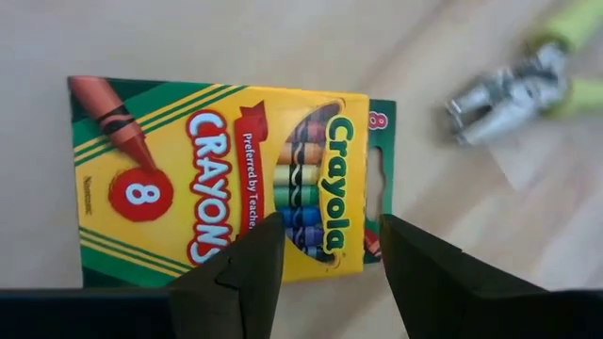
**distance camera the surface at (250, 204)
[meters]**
0.102

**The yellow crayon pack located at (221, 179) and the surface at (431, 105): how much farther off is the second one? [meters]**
0.033

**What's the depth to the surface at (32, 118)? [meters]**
0.089

